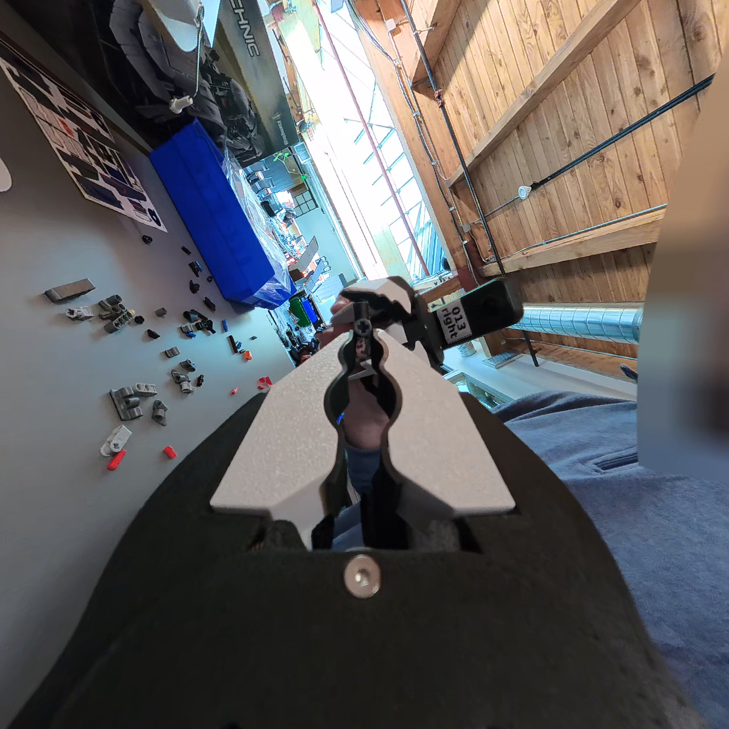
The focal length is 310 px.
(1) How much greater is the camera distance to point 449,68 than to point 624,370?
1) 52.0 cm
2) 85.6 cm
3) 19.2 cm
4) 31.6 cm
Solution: 2
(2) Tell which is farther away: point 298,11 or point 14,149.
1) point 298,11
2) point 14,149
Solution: 1
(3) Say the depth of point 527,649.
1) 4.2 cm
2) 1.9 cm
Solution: 1
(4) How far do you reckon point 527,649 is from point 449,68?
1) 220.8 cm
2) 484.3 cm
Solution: 2
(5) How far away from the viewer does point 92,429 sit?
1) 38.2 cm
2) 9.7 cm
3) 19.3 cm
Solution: 3
